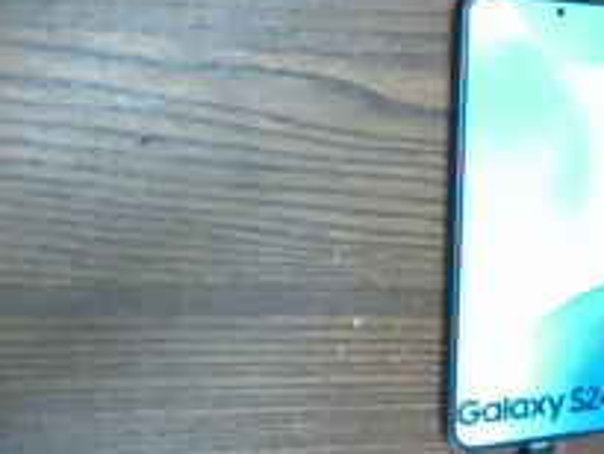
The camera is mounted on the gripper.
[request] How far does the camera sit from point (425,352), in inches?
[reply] 13.0 inches
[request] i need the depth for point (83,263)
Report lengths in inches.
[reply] 11.5 inches
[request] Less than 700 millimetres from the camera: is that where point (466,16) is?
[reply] yes
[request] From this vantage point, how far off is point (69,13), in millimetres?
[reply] 283 millimetres
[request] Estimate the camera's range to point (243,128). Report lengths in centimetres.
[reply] 30.2 centimetres
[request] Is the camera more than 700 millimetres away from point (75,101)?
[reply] no
